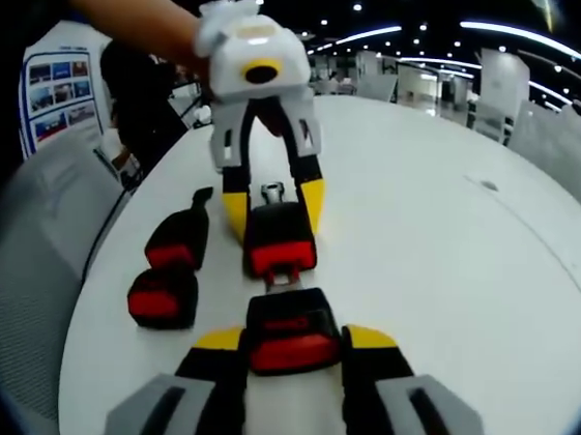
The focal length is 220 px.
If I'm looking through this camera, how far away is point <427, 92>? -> approx. 433.1 centimeters
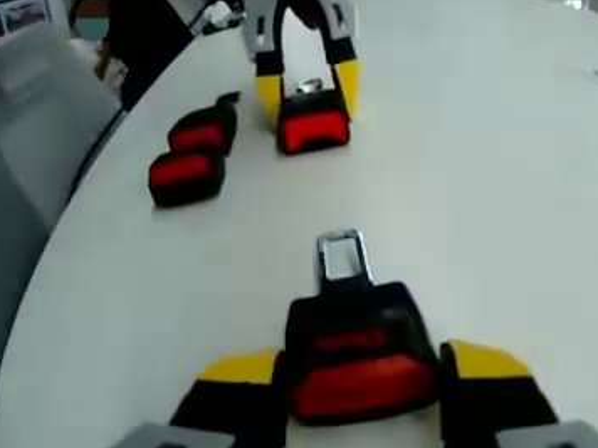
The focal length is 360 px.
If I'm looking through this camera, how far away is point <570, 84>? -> approx. 27.8 centimeters
